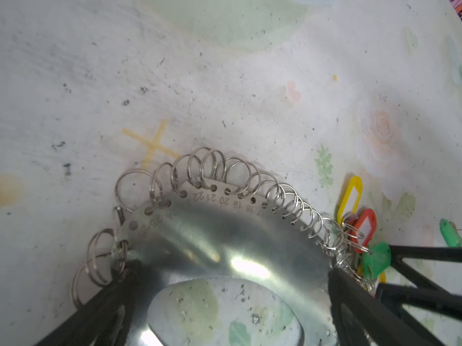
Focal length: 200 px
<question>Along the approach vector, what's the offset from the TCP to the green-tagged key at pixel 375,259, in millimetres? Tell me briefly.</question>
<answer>63 millimetres in the pointing direction.</answer>
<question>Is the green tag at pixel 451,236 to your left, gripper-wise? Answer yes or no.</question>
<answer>no</answer>
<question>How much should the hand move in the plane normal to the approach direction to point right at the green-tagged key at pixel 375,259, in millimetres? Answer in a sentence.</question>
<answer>Move the gripper 132 millimetres right and 63 millimetres down.</answer>
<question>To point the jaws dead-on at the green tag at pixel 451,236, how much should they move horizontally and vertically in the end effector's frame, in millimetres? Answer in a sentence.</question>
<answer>In the end effector's frame, pointing the fingers straight at the green tag at pixel 451,236 calls for a shift of 301 millimetres right and 111 millimetres down.</answer>
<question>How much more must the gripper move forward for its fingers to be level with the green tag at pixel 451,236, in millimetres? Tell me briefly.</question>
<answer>Roughly 136 millimetres ahead of the tips.</answer>
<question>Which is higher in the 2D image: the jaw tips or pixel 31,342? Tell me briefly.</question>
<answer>The jaw tips are higher in the 2D image.</answer>
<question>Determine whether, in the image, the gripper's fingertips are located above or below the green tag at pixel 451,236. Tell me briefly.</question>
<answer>The gripper's fingertips appear below the green tag at pixel 451,236 in the image.</answer>
